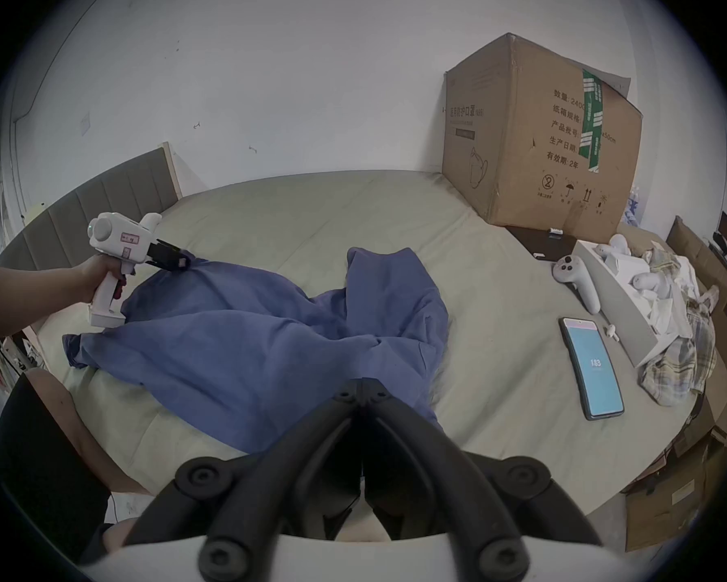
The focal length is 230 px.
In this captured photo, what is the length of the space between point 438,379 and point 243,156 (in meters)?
1.288

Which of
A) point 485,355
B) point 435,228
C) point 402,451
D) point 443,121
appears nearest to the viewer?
point 402,451

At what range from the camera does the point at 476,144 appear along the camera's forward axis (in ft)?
1.792

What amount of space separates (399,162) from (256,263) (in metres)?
0.883

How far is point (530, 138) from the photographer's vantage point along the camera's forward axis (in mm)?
365

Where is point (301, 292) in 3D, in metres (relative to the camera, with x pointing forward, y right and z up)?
(0.313, -0.087, -0.002)

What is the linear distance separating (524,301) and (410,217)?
0.326 m

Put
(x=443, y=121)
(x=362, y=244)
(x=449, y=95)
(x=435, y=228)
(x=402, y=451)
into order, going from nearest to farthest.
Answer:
1. (x=402, y=451)
2. (x=362, y=244)
3. (x=435, y=228)
4. (x=449, y=95)
5. (x=443, y=121)

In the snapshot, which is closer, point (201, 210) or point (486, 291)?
point (486, 291)

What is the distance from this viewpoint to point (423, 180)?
83.6 cm

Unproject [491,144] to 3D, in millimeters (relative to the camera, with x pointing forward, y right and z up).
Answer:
(457, 331, 376)

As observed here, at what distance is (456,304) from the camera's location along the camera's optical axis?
30.9 cm

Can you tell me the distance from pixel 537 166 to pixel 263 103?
3.747ft

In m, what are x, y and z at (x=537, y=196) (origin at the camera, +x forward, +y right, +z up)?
(0.451, 0.448, 0.239)

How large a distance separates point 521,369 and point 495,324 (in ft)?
0.237

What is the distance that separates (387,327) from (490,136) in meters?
0.567

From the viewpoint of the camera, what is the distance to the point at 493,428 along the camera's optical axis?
178mm

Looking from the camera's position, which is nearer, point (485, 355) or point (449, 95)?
point (485, 355)

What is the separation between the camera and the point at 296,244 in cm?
44.5

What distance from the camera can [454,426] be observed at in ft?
0.607

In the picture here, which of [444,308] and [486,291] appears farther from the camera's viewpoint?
[486,291]

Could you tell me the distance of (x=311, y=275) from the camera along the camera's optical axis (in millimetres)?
365

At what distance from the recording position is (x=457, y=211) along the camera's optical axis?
57.3 cm
